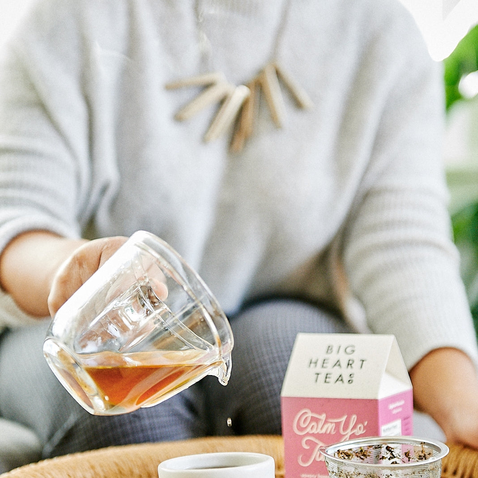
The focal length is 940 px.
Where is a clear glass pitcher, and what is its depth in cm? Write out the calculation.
Pixel: (138, 331)
Edges: (58, 378), (208, 289)
Span in pixels = sqrt((208 - 58)^2 + (378 - 289)^2) = 174 px
Real span ≈ 10.0 cm
Distance = focal length * real span / span in pixels = 940 * 10.0 / 174 = 54.0 cm
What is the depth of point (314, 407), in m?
0.631
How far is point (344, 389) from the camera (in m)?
0.627
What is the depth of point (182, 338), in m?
0.536
